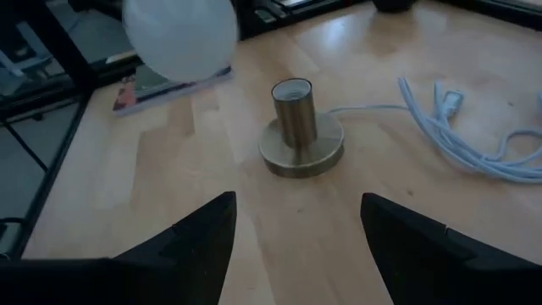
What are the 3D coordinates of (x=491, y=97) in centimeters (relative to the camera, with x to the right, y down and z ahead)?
(25.3, -6.6, 31.8)

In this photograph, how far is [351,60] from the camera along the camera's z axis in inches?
17.56

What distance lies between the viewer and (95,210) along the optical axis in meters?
0.321

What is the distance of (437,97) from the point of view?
31.9 cm

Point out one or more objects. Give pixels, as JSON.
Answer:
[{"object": "white cord", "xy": [474, 152]}]

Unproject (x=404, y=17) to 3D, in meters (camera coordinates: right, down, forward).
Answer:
(0.248, -0.261, 0.522)

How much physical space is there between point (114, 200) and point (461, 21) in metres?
0.597

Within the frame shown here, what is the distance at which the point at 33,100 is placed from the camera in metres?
0.566

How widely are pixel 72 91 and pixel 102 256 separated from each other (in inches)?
17.72

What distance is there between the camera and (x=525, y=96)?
1.016 feet

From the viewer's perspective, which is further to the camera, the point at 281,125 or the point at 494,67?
the point at 494,67

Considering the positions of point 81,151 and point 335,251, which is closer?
point 335,251

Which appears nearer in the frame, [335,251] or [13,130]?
[335,251]

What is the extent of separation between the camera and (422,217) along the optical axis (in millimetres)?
82

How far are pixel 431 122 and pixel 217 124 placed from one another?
267mm

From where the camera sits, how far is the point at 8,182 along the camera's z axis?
39.8 centimetres

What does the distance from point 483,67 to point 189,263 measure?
44.6cm

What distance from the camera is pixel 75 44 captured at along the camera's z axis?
0.572m
